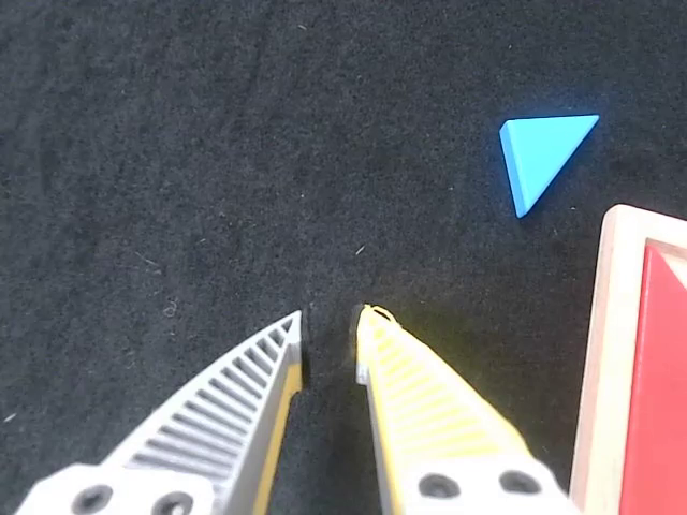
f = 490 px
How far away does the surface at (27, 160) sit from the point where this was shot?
167 millimeters

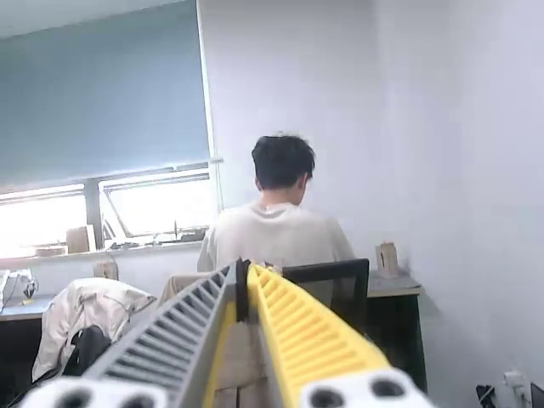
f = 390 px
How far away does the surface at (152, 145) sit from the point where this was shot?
2312 millimeters

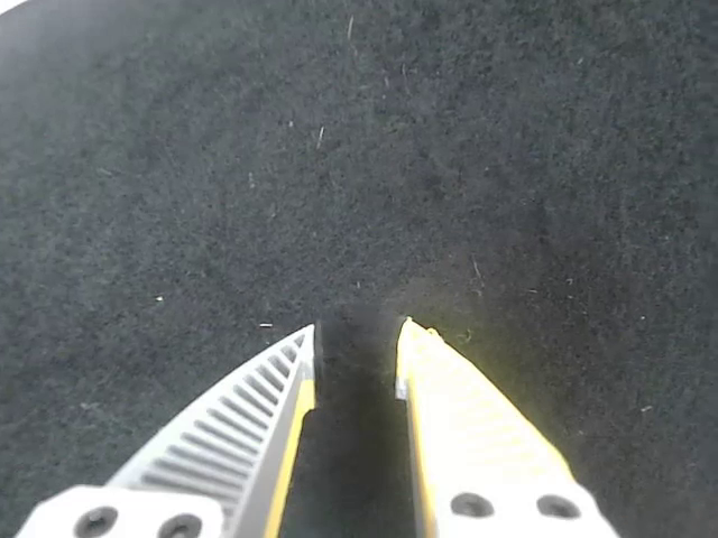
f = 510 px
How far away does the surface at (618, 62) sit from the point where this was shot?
142 millimeters

